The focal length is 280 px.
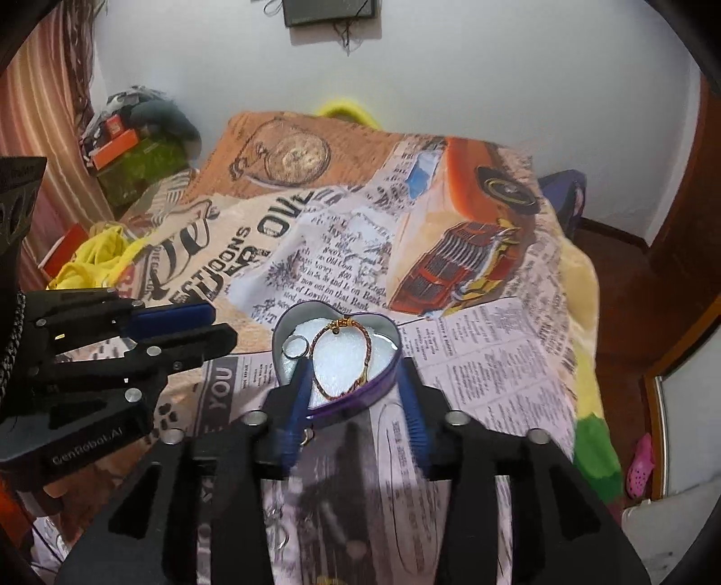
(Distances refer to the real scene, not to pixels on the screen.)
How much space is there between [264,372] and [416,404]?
17.4cm

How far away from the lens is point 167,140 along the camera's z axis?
1.164m

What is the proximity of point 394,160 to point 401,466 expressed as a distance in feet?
1.957

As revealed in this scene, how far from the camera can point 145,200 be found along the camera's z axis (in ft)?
2.835

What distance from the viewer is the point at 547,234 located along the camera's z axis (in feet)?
1.136

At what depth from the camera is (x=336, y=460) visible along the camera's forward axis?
0.551ft

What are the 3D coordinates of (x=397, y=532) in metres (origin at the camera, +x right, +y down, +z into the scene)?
(0.028, 0.146, 0.125)

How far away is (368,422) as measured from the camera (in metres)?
0.189

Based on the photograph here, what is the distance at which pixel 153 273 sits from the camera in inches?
12.17

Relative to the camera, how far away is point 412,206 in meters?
0.422

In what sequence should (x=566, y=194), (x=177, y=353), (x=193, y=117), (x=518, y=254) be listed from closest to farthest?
(x=177, y=353), (x=518, y=254), (x=566, y=194), (x=193, y=117)

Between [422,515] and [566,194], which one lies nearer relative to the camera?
[422,515]

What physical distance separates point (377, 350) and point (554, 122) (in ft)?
4.676

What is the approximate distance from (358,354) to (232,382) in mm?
112

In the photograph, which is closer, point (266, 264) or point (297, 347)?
point (297, 347)

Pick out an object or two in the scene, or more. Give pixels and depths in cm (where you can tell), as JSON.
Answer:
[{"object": "heart-shaped purple tin", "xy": [393, 334], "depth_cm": 20.5}, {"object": "silver ring", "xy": [285, 348]}]

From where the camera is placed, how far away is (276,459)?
60 millimetres

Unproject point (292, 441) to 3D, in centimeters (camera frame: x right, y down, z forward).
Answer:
(-1.6, 4.0, 6.9)
